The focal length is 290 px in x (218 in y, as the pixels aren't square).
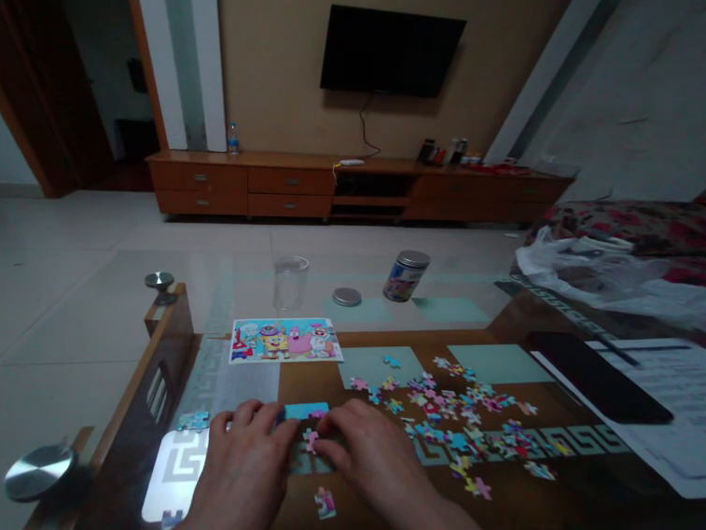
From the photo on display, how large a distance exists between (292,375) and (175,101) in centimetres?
182.1

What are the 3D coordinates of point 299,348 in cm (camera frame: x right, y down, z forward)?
(-7.9, 16.1, 41.3)

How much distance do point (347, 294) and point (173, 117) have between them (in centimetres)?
171.8

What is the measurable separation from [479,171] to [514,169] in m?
0.219

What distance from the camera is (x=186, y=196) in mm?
1382

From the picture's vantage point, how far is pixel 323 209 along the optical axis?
1.663 meters

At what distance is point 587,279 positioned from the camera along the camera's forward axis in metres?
0.684

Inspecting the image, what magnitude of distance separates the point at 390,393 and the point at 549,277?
521 mm

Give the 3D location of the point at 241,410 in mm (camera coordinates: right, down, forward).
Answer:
(-109, 189, 268)

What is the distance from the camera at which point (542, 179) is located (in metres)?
2.046

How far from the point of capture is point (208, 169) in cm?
132.8

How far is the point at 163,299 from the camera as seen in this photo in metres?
0.547

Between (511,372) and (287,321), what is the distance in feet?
1.096

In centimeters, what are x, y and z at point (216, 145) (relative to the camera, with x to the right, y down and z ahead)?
(-79.0, -91.7, 155.9)

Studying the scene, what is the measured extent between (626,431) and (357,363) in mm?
320

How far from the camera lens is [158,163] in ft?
4.029

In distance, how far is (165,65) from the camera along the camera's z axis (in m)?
1.249

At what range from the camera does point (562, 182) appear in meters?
2.087
